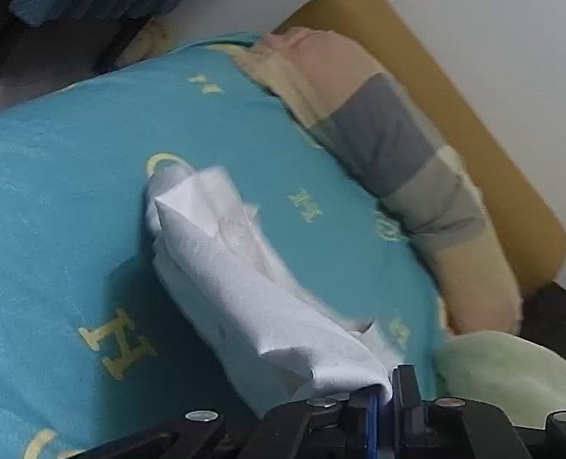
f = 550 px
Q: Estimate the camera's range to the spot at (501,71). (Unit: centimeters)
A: 113.0 centimeters
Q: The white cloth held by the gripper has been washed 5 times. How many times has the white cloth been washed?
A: The white cloth has been washed 5 times.
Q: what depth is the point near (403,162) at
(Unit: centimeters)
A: 84.2 centimeters
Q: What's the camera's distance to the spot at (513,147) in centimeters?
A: 117.8 centimeters
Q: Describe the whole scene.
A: A dark gripper at the bottom of the view is holding a piece of white cloth over a bed covered with a teal sheet that has yellowish markings. A pillow with blocks of muted colour lies along the far side, next to a tan board and a pale wall. Part of a pale green item shows at the lower right.
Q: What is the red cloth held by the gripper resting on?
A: The cloth in the gripper is white, not red, and it is over a teal sheet with yellowish markings.
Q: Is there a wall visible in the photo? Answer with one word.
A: Yes
